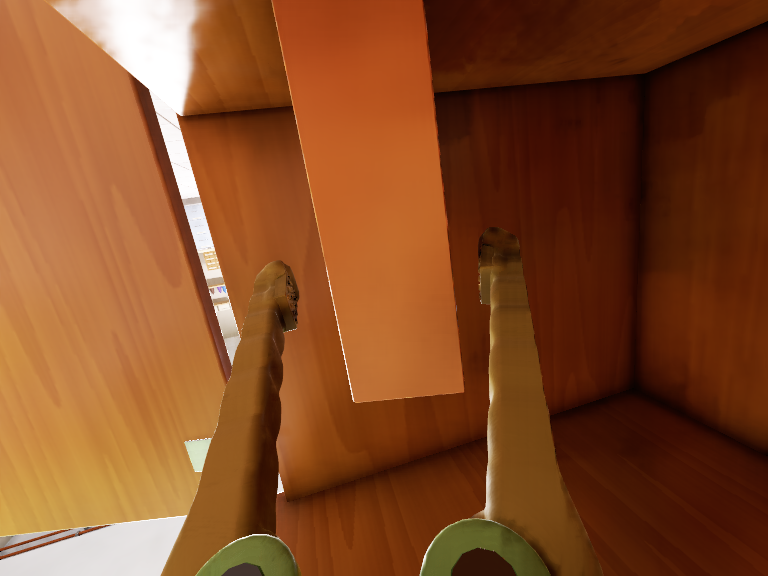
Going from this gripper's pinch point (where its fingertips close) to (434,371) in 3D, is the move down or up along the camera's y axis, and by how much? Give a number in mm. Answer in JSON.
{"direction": "down", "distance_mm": 48}

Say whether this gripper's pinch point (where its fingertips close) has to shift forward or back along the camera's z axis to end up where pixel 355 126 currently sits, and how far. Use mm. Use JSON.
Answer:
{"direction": "back", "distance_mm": 58}

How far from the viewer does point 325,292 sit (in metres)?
0.290

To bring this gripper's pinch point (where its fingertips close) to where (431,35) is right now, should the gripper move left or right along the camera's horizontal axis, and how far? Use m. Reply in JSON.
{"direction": "right", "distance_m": 0.026}

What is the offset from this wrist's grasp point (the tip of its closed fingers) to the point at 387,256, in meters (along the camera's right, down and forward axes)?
(0.001, 0.000, -0.047)

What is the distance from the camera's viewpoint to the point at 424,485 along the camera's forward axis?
318 mm

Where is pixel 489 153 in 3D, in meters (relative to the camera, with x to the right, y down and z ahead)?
(0.098, -0.126, 0.300)

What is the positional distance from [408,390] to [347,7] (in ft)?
0.471

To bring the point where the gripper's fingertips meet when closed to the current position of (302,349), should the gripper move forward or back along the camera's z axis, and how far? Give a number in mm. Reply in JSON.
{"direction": "forward", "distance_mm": 122}

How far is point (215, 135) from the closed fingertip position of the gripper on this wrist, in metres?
0.181

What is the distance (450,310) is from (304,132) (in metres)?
0.087

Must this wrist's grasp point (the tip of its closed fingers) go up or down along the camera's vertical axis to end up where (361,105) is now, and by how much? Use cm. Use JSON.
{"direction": "up", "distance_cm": 5.2}

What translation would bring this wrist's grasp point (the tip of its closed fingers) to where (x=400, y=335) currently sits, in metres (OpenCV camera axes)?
(0.006, 0.032, -0.039)

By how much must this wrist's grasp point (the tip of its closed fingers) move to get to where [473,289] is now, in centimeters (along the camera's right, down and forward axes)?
(9.0, 1.4, 15.2)

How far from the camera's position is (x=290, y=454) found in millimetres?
314

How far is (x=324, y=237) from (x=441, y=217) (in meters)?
0.046

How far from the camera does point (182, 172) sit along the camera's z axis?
269.8 cm

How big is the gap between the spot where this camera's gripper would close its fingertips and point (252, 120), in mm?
173

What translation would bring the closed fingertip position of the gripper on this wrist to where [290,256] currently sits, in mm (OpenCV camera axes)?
(-81, -15, 103)

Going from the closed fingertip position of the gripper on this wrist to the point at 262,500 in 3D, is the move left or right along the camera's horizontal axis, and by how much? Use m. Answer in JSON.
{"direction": "left", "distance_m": 0.025}
